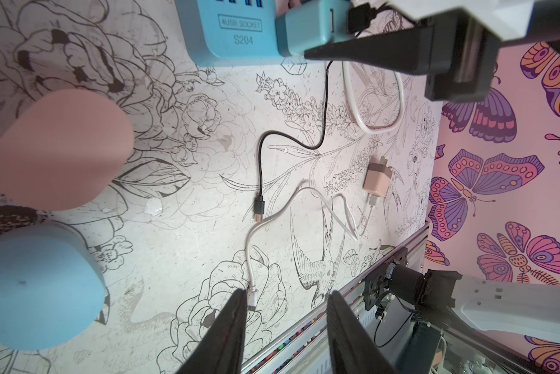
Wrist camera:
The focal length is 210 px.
Input: How far forward is the pink charger block at (376, 181), measured from the fingertips along where the gripper points?
Output: about 23.8 centimetres
Input: How far forward is the free USB-C plug at (259, 207), measured from the fingertips along where the gripper points?
Output: about 11.1 centimetres
Input: Which side of the fingers is the pink charger block at (376, 181) on, and how far over?
Output: right 14.0 centimetres
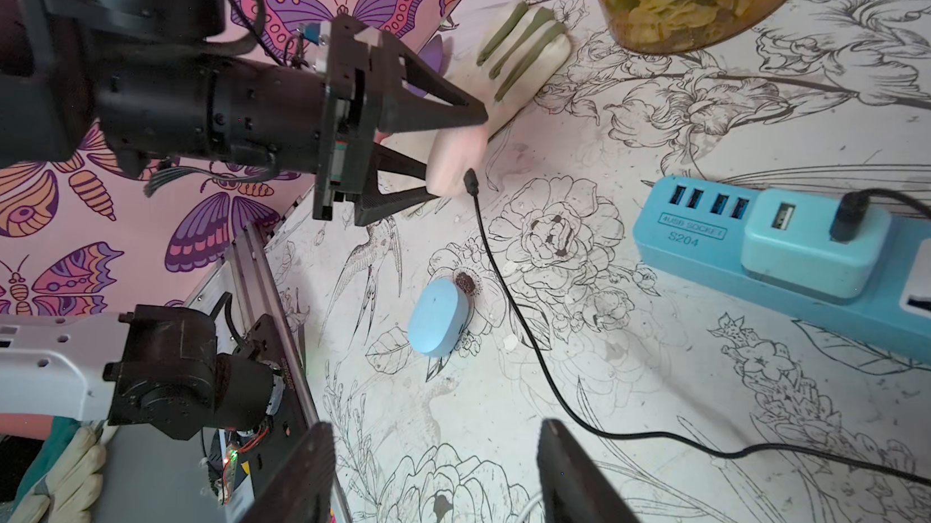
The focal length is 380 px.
Input: How far forward is the white slotted stand at (523, 51), measured from the fingertips along where the gripper points?
Output: about 37.4 centimetres
Input: How far forward is the case at (457, 162), measured from the fingertips along where the gripper points?
Output: about 17.5 centimetres
Input: Which side of the fingers is the white slotted stand at (523, 51) on, and how far over?
Output: right 9.0 centimetres
